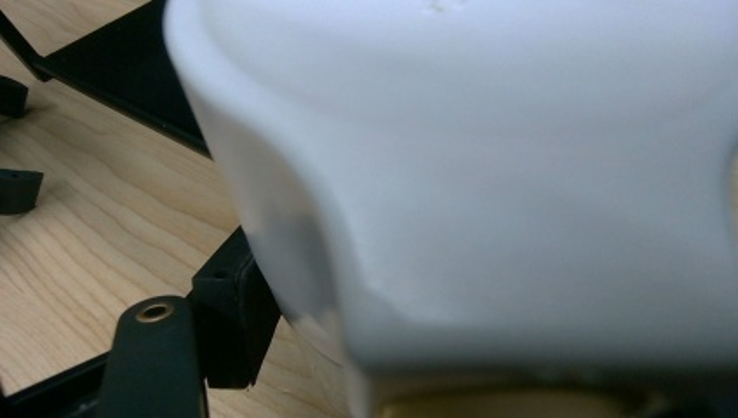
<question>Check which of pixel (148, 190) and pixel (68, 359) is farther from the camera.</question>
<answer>Pixel (148, 190) sits farther back.</answer>
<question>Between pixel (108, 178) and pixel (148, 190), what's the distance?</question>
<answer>Approximately 25 millimeters.</answer>
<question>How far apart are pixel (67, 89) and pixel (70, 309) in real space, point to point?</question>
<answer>Straight line: 162 millimeters.</answer>
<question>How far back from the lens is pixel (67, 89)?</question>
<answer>About 235 millimeters from the camera.</answer>
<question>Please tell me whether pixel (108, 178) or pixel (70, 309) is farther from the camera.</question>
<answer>Pixel (108, 178) sits farther back.</answer>
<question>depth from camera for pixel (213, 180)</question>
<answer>It's 180 millimeters away.</answer>
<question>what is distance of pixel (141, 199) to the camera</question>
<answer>That's 176 millimeters.</answer>
